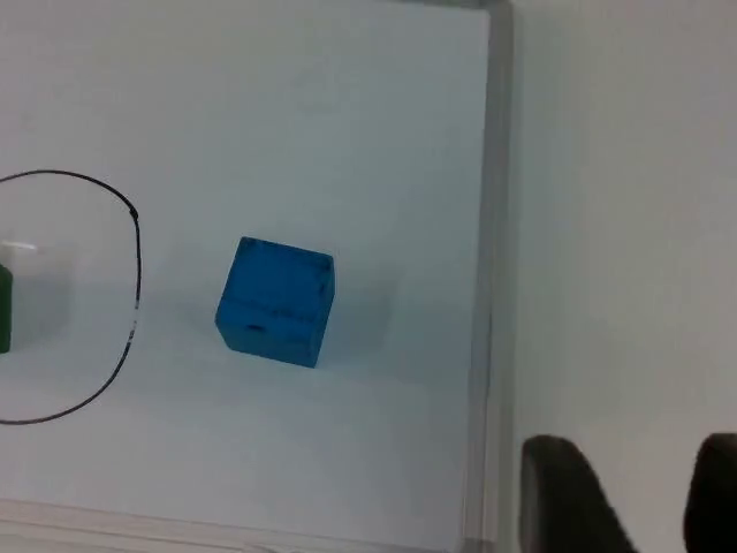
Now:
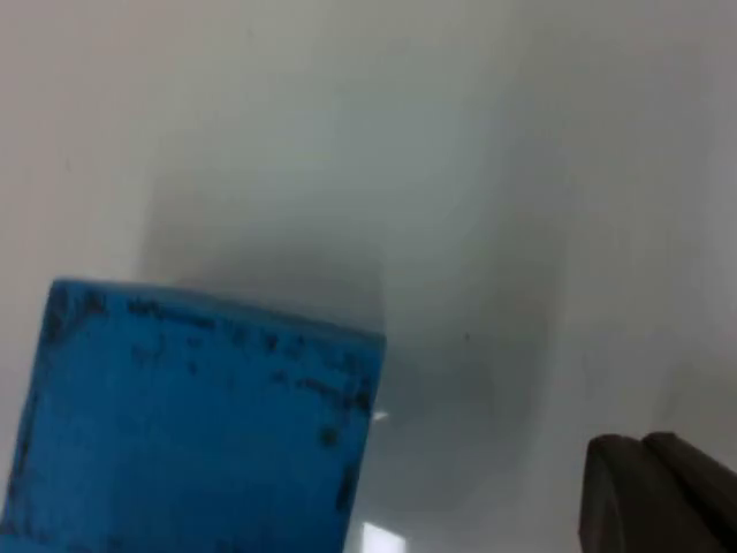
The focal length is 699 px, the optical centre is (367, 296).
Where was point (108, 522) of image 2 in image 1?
[254, 301]
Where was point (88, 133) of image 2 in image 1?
[229, 220]
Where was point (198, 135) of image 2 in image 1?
[271, 221]
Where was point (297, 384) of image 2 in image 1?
[313, 264]
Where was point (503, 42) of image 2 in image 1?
[385, 194]
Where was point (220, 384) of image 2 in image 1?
[290, 264]
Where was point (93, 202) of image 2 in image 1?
[229, 243]
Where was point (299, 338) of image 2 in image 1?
[314, 252]
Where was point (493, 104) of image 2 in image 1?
[382, 214]
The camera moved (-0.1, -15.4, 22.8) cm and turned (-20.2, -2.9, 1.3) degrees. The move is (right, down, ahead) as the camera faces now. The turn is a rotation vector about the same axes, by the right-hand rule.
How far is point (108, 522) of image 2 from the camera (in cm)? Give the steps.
Match in image 1: (254, 301)
Lens distortion: small
With the camera's turn undone = (254, 301) rotated by (20.2, 2.9, -1.3) degrees = (282, 48)
Shift in y = 48 - 522 = -474 px
Pixels from centre = 48 - 296 = -248 px
Depth = (focal length × move down - pixels from centre × move ahead) / shift = (699 × (-15.4) - (-248) × 22.8) / (-474) = (-10764.6 - (-5654.4)) / (-474) = -5110.2 / (-474) = 10.8 cm
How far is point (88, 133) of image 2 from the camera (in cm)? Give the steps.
Match in image 1: (229, 220)
Lens distortion: small
With the camera's turn undone = (229, 220) rotated by (20.2, 2.9, -1.3) degrees = (248, -46)
Shift in y = -46 - 133 = -179 px
Pixels from centre = -46 - 296 = -342 px
Depth = (focal length × move down - pixels from centre × move ahead) / shift = (699 × (-15.4) - (-342) × 22.8) / (-179) = (-10764.6 - (-7797.6)) / (-179) = -2967 / (-179) = 16.6 cm
